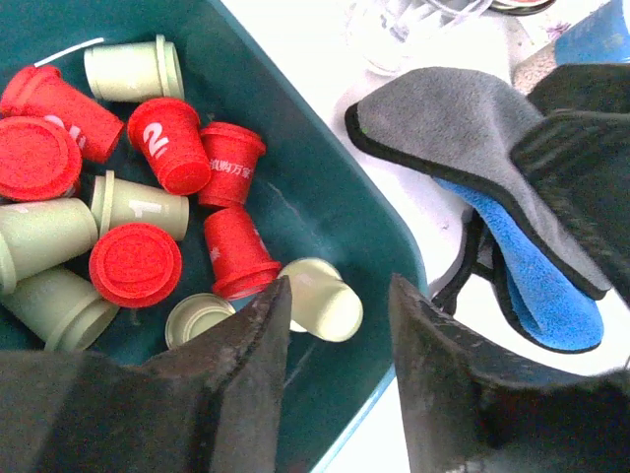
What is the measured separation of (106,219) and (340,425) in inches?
5.30

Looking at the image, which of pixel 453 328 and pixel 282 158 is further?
pixel 282 158

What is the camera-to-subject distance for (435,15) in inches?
8.72

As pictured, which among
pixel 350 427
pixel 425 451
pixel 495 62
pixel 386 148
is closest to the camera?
pixel 425 451

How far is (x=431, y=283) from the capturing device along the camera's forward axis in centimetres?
26.9

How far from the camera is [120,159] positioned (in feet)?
0.673

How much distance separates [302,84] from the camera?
26.3cm

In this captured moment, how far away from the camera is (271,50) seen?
259 millimetres

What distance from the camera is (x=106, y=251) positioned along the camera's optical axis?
16.0 cm

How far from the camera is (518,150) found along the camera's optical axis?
2.97 inches

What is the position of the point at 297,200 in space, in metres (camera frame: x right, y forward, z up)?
(-0.011, 0.233, 0.023)

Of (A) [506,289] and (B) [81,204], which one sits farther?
(A) [506,289]

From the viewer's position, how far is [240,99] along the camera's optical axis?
0.207 meters

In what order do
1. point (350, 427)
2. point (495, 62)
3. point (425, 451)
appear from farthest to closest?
point (495, 62)
point (350, 427)
point (425, 451)

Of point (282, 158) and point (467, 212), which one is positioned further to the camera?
point (467, 212)

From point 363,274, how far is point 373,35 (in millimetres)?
162

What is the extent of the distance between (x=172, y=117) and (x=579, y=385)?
0.194 m

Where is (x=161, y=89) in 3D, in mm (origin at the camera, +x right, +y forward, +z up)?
(-80, 199, 77)

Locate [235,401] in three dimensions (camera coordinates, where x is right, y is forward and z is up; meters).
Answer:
(-0.015, 0.073, -0.031)

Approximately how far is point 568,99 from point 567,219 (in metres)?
0.060

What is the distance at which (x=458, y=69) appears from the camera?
0.794 ft

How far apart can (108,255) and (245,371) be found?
11.0 centimetres

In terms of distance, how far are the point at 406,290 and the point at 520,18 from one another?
36.7cm
